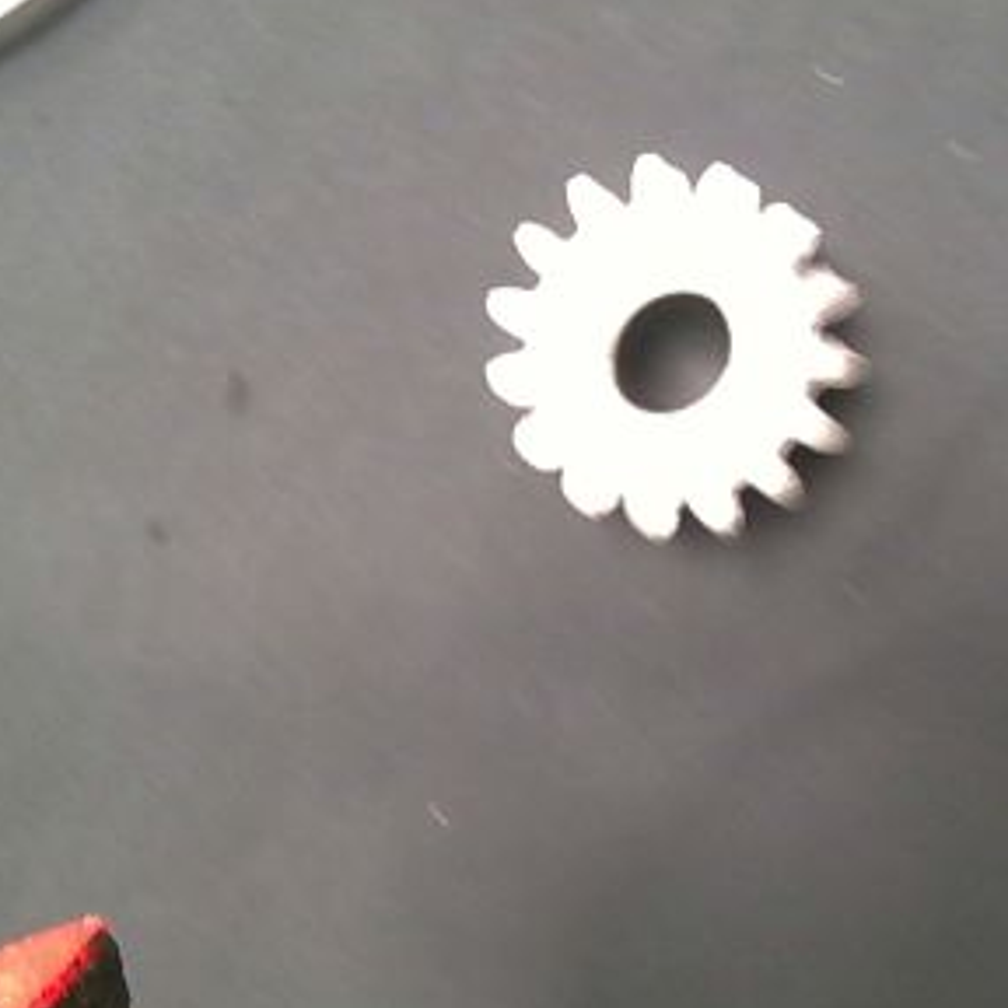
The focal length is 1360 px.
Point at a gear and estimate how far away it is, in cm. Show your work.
Pixel: (705, 239)
Opposite edges: (557, 474), (797, 215)
Size in pixels = sqrt((797 - 557)^2 + (474 - 215)^2) = 353 px
Physical size: about 3.9 cm
Distance = focal length * physical size / size in pixels = 1360 * 3.9 / 353 = 15.0 cm
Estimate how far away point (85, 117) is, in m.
0.175
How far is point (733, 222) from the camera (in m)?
0.147
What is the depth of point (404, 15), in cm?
16.9
